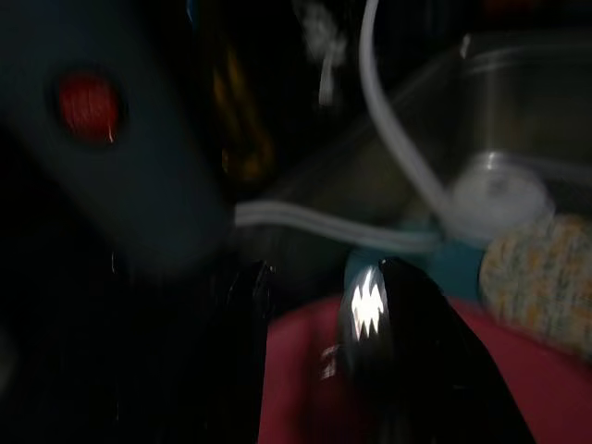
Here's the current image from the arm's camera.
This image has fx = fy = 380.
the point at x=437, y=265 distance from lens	53.3 cm.
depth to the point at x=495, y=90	58.2 cm.
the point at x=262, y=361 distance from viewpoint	8.0 cm.
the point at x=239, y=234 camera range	39.9 cm.
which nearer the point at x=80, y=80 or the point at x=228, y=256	The point at x=80, y=80.
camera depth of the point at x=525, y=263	48.9 cm.
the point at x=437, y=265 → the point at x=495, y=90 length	28.9 cm.
